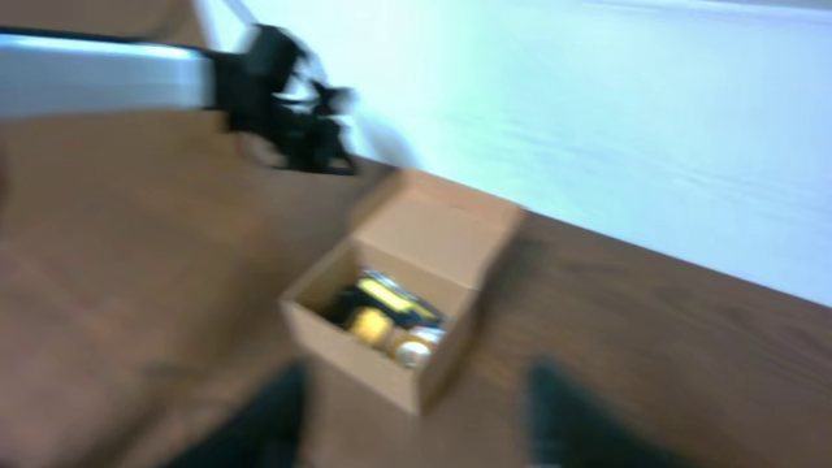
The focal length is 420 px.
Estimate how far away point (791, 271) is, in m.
0.60
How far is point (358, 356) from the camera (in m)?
0.48
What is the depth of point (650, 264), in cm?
66.5
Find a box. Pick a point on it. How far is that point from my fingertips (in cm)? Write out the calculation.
Where the fingertips would meet: at (411, 386), depth: about 9.5 cm
Box: at (432, 232), depth: about 58.7 cm
Forward = object depth - fingertip depth = 58.7 - 9.5 = 49.2 cm
Right of the fingertips: about 2.8 cm
Down from the fingertips: about -3.5 cm
Total distance = sqrt(forward^2 + right^2 + down^2) = sqrt(49.2^2 + 2.8^2 + (-3.5)^2) = 49.4 cm
